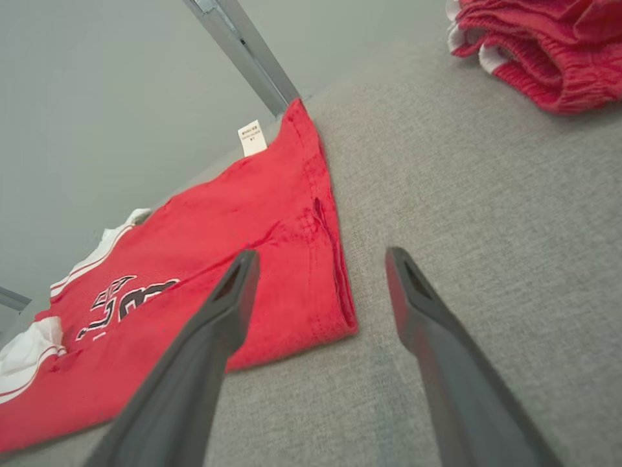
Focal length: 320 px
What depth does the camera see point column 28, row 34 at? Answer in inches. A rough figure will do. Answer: 20 inches
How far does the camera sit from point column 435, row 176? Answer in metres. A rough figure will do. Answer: 0.19 metres
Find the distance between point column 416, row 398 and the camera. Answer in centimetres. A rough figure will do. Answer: 13 centimetres
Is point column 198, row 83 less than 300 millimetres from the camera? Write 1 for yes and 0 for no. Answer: 0
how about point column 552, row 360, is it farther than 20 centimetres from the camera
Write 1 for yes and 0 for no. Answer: 0
